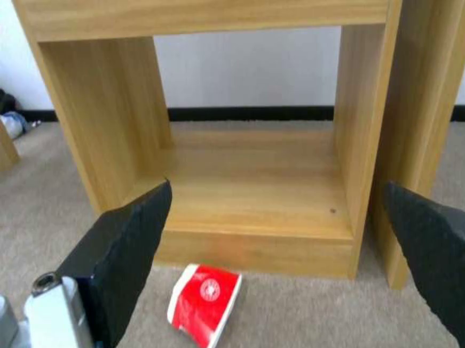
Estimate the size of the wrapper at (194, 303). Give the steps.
True size ≈ 11.7 cm
Edge pixels: (172, 294), (228, 317)
Size in pixels = √((228 − 172)² + (317 − 294)²) = 61 px
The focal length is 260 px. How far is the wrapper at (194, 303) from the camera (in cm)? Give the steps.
Distance from the camera = focal length × true size / size in pixels = 260 × 11.7 / 61 = 49.9 cm
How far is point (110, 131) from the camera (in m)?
0.601
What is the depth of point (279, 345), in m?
0.509
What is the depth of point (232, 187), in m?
0.685
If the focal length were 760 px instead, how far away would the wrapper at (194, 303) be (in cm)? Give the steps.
Distance from the camera = focal length × true size / size in pixels = 760 × 11.7 / 61 = 145.8 cm
